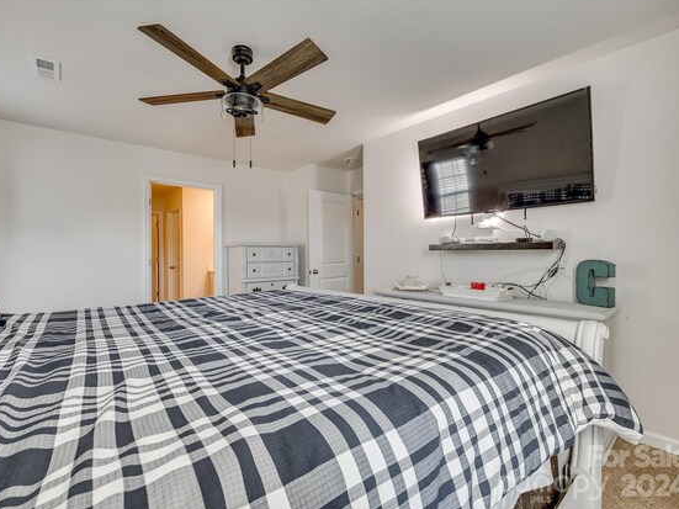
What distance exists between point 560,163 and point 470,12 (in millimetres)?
1196

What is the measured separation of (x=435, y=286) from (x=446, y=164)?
114 centimetres

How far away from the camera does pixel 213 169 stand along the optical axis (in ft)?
13.5

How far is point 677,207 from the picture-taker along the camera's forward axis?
6.52 feet

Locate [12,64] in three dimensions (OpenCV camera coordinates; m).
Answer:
(-2.20, -1.28, 1.98)

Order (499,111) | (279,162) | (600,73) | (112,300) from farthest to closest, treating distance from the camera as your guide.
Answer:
(279,162) → (112,300) → (499,111) → (600,73)

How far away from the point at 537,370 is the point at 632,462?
5.20 ft

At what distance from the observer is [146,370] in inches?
32.9

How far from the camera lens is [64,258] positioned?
10.0 ft

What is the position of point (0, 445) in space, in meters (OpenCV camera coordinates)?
(-0.57, 0.32, 0.49)

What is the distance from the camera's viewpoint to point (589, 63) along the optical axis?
2287mm

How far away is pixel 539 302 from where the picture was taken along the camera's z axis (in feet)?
7.58

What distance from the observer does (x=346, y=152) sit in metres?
4.01

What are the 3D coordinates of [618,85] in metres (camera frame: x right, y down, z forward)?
(1.82, -1.11, 2.19)

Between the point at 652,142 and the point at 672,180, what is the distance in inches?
10.4

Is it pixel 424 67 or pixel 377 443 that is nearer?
pixel 377 443

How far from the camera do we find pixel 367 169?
12.2ft

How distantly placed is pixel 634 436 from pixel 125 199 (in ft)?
14.1

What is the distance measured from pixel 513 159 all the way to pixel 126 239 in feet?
12.8

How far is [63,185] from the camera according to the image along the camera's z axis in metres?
3.06

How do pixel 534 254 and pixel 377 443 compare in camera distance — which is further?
pixel 534 254

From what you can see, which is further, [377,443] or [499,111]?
[499,111]

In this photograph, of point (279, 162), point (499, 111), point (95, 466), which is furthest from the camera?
point (279, 162)
